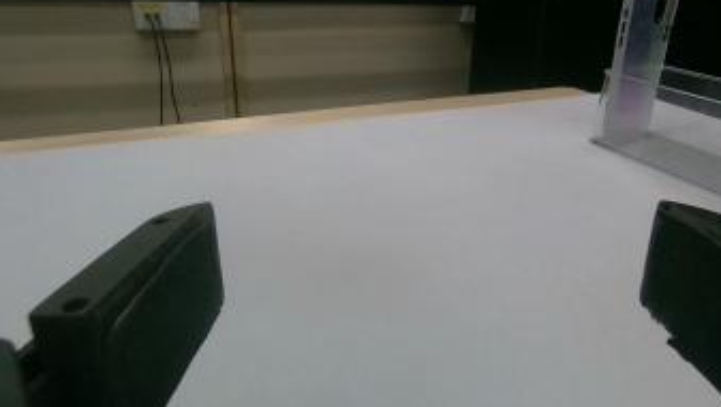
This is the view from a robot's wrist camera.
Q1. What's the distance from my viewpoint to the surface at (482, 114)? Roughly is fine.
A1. about 51 centimetres

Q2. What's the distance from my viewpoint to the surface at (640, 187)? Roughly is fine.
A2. about 38 centimetres

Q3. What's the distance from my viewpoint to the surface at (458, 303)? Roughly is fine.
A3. about 24 centimetres

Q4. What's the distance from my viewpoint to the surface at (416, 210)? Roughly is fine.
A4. about 32 centimetres

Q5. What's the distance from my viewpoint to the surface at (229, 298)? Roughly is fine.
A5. about 24 centimetres

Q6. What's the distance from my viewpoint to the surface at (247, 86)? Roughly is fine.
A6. about 153 centimetres

